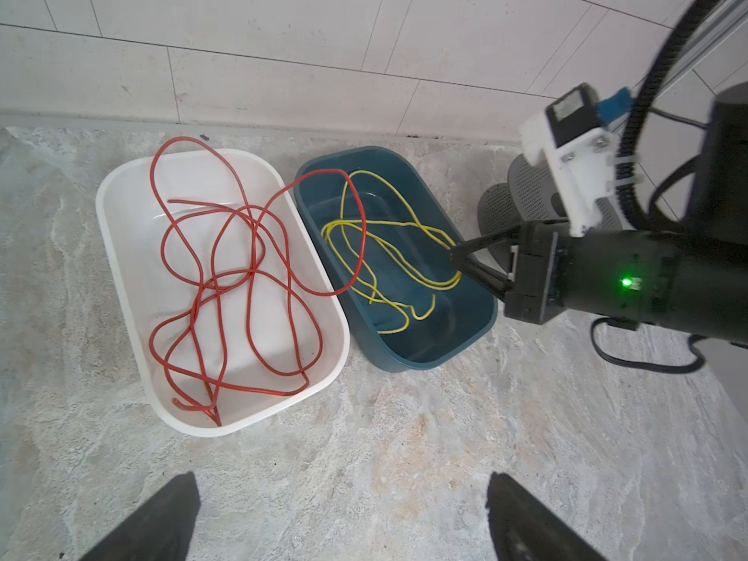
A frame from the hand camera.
How much further along its pointing direction must the tool tip go to reach the level of the blue bin @ column 435, row 338?
(A) 26.4 centimetres
(B) 37.6 centimetres
(C) 13.0 centimetres
(D) 18.5 centimetres
Answer: A
How much further along its pointing direction must the tool tip go to reach the level of the white tray @ column 192, row 176?
(A) 7.9 centimetres
(B) 29.0 centimetres
(C) 15.1 centimetres
(D) 55.5 centimetres
Answer: B
In which lateral direction, left or right, does the white tray @ column 192, row 176 sit relative to the gripper?
(A) right
(B) left
Answer: B
State the lateral offset of the blue bin @ column 435, row 338 with respect to the gripper tips.
(A) 11.6 centimetres to the right
(B) 11.6 centimetres to the left
Answer: A
